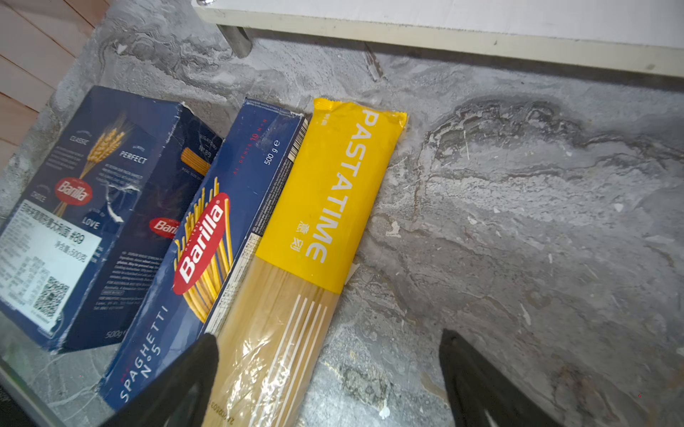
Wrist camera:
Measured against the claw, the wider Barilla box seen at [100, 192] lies left.
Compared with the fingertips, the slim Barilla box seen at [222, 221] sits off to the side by 9 centimetres left.
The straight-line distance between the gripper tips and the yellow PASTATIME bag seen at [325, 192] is 12 centimetres.
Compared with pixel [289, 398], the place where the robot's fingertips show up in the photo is higher.
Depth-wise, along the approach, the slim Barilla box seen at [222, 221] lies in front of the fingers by 11 centimetres.
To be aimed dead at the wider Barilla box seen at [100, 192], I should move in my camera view up.
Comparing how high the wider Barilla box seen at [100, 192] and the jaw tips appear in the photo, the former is higher.
